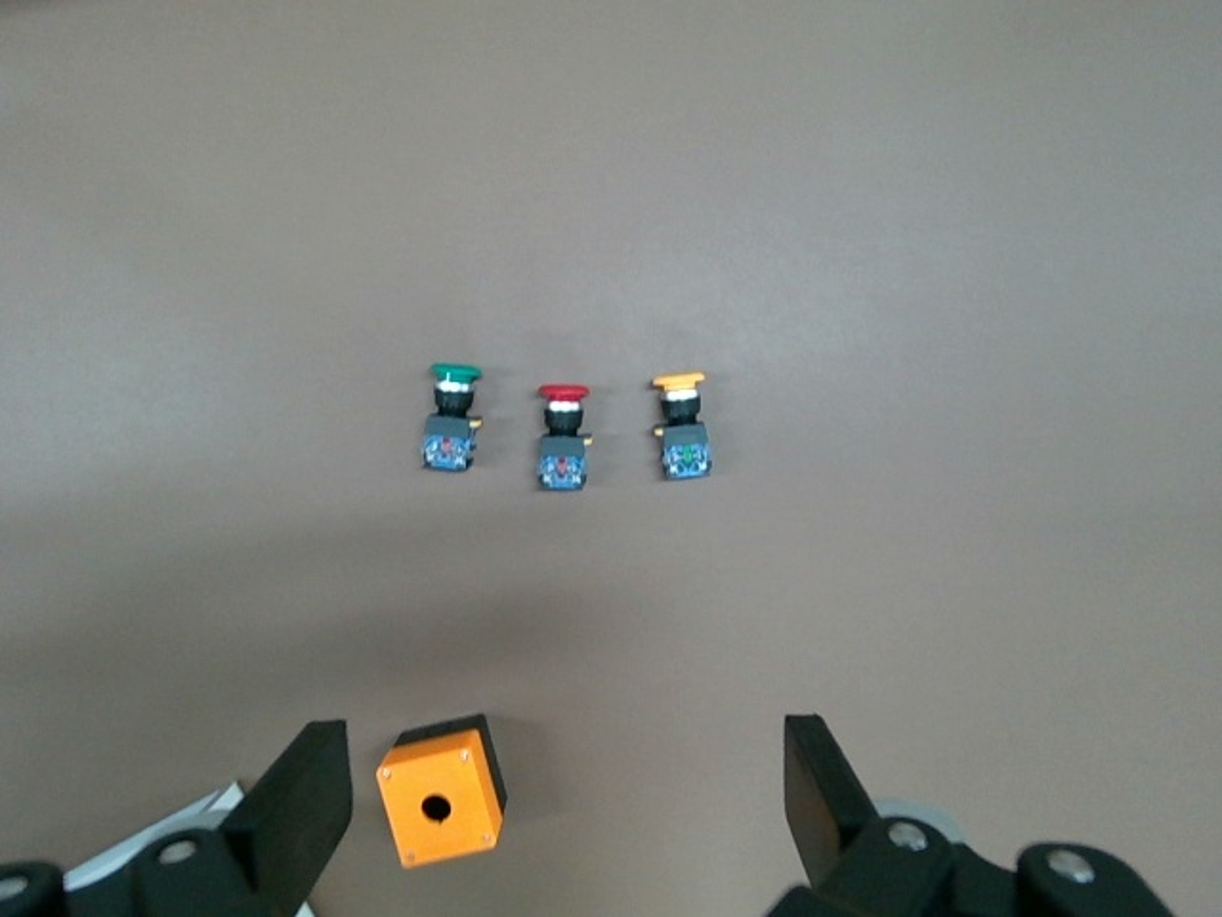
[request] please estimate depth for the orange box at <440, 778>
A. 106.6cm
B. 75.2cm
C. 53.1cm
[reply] C.
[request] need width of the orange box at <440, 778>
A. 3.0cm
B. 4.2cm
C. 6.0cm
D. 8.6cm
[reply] D.
